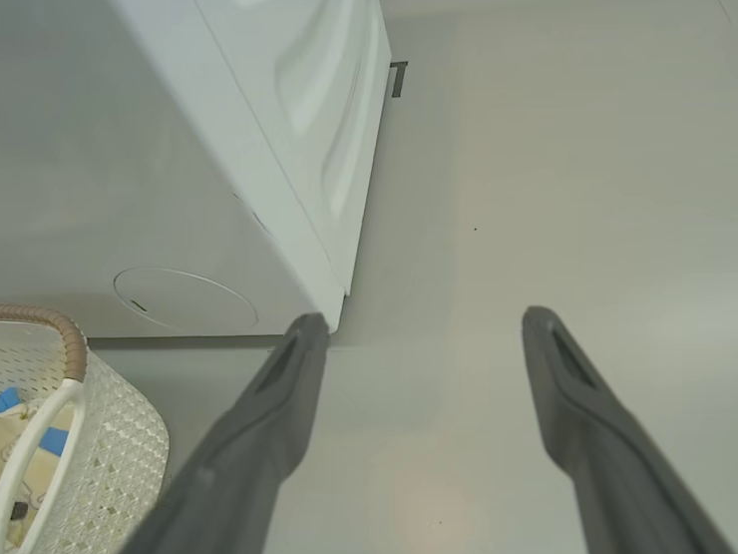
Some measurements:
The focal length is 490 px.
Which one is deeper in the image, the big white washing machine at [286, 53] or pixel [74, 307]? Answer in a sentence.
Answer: Looking at pixel [74, 307] and the big white washing machine at [286, 53], the one further back is pixel [74, 307].
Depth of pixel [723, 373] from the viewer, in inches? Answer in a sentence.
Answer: The estimated depth of pixel [723, 373] from the camera is 14 inches.
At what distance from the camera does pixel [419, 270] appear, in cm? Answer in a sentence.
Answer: Seen from the camera, pixel [419, 270] lies at a depth of 48 centimeters.
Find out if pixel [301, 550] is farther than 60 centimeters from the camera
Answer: no
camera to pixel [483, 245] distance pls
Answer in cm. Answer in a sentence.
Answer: From where the picture was taken, pixel [483, 245] is about 47 centimeters away.
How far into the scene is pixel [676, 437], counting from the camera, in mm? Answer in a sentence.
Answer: The distance between the lens and pixel [676, 437] is 339 millimeters.
